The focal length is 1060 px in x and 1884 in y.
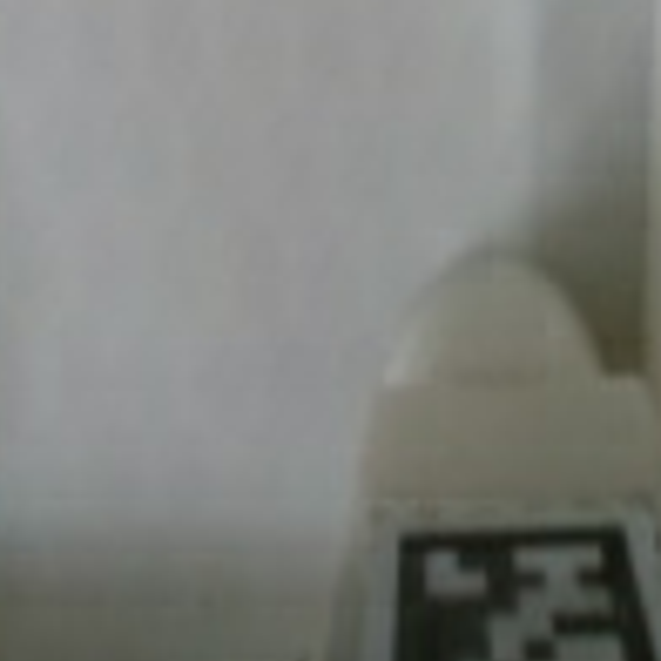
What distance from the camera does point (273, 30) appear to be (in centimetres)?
14.1

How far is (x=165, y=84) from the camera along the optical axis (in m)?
0.14

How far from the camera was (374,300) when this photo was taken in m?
0.14

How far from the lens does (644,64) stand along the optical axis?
0.13m

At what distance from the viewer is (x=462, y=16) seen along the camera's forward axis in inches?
5.39

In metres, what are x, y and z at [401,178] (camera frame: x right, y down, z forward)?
(0.009, -0.011, 0.141)

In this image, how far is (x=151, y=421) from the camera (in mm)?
151

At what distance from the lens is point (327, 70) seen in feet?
0.46

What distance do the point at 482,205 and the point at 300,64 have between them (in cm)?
2.6

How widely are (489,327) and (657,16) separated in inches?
1.25

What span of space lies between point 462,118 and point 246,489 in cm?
4.2

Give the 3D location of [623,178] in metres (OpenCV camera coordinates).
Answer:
(0.039, -0.011, 0.137)

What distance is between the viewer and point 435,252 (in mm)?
142

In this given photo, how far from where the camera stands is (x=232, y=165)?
14.4cm

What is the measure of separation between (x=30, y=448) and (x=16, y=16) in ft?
0.11

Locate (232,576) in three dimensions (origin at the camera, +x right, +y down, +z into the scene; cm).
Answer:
(-1.3, 1.9, 15.3)
